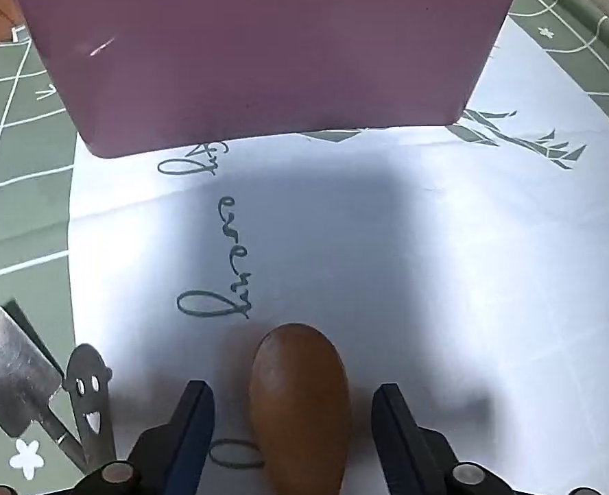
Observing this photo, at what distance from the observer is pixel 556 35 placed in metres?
0.254

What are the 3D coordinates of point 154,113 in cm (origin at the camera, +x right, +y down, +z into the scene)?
(-5.8, -5.3, 15.2)

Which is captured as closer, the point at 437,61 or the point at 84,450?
the point at 84,450

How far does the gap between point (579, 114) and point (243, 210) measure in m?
0.205

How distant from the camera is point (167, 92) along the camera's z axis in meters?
0.144

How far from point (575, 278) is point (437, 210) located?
67 mm

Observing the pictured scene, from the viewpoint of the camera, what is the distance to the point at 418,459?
0.079 m

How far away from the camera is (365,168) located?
0.553 feet

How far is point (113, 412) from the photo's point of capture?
4.61 inches

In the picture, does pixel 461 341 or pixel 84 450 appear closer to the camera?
pixel 84 450

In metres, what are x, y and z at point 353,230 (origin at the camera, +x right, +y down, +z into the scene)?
(0.018, -0.006, 0.154)

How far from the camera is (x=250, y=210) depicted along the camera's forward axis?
0.511 feet

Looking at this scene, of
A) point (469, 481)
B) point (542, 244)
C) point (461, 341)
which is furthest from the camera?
point (542, 244)

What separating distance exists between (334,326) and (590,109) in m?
0.217

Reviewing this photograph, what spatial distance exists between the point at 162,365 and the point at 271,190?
0.250 ft

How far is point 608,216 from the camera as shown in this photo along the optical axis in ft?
0.550

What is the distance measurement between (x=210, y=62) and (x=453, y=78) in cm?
9.9

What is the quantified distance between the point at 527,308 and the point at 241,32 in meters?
0.141

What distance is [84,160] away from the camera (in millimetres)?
166

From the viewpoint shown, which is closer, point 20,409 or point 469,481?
point 469,481

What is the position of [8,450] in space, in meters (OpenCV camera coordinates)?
(-0.100, 0.067, 0.104)

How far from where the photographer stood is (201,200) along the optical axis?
157 millimetres

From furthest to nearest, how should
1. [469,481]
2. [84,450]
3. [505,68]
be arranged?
[505,68]
[84,450]
[469,481]
